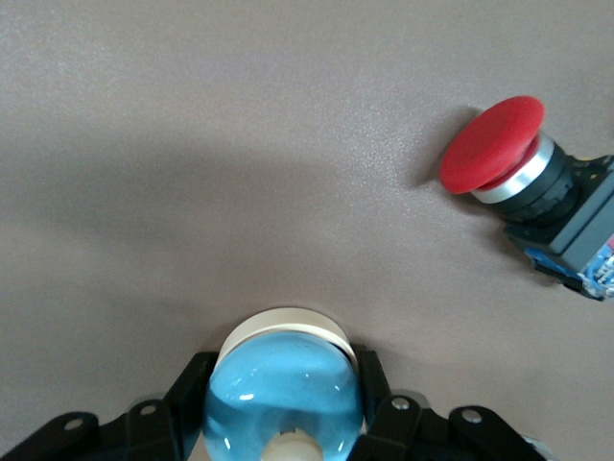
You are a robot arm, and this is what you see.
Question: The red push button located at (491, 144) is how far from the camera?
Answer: About 4.5 inches.

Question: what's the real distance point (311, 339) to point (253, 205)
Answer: Looks like 2.1 inches.

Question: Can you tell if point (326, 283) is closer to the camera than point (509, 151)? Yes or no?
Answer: No

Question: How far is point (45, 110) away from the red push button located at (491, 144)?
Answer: About 6.0 inches, straight-line.

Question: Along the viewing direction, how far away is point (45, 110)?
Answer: Roughly 5.2 inches.

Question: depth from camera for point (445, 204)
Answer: Point (445, 204) sits about 5.7 inches away.

